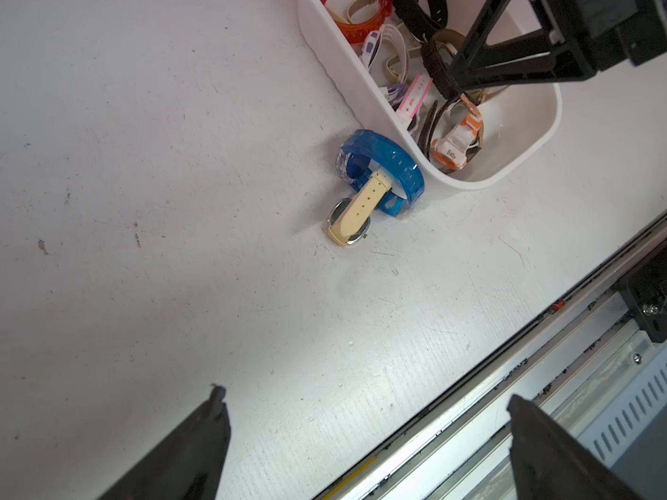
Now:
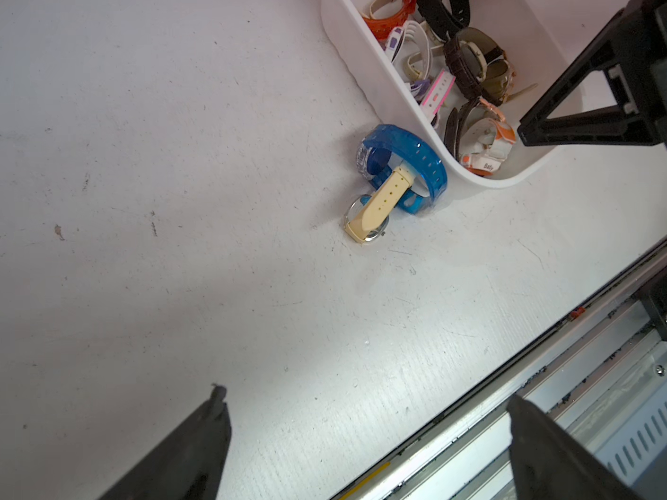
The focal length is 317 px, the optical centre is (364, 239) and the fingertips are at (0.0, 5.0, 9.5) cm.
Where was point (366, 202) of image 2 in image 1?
[346, 207]
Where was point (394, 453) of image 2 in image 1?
[380, 447]
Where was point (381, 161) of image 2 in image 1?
[362, 163]
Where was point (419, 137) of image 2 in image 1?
[395, 143]
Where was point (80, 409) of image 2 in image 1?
[70, 418]
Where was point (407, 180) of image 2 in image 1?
[384, 185]
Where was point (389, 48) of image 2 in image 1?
[365, 52]
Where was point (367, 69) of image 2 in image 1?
[344, 74]
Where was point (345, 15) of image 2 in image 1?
[320, 22]
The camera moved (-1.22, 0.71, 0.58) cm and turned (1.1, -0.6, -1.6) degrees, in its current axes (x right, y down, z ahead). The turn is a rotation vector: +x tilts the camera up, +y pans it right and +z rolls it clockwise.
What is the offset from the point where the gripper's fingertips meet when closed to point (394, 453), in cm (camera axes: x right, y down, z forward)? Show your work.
Match in image 1: (380, 447)
Lens distortion: small
Corrected for the turn = (380, 447) rotated by (-1.1, 0.6, 1.6) degrees = (378, 456)
Disparity in x = 378 - 394 = -16 px
Pixels from centre = 378 - 364 = 14 px
Depth = (focal length * move right - pixels from centre * move ahead) / disparity = (317 * (-1.22) - 14 * 0.58) / (-16) = (-386.74 - 8.12) / (-16) = -394.86 / (-16) = 24.7 cm
Right of the camera ≈ 2.4 cm
Down from the camera ≈ 15.6 cm
From the fingertips = (right, down, depth) - fingertips = (2.4, 15.6, 24.7) - (0.0, 5.0, 9.5) = (2.4, 10.6, 15.2) cm
Would the fingertips close on that exact spot? no
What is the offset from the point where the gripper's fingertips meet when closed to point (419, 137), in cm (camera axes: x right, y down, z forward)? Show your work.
Match in image 1: (395, 143)
Lens distortion: small
Corrected for the turn = (395, 143) rotated by (-1.1, 0.6, 1.6) degrees = (401, 150)
Disparity in x = 401 - 419 = -18 px
Pixels from centre = 401 - 364 = 37 px
Depth = (focal length * move right - pixels from centre * move ahead) / disparity = (317 * (-1.22) - 37 * 0.58) / (-18) = (-386.74 - 21.46) / (-18) = -408.2 / (-18) = 22.7 cm
Right of the camera ≈ 4.0 cm
Down from the camera ≈ -6.8 cm
From the fingertips = (right, down, depth) - fingertips = (4.0, -6.8, 22.7) - (0.0, 5.0, 9.5) = (4.0, -11.8, 13.2) cm
Would the fingertips close on that exact spot? no
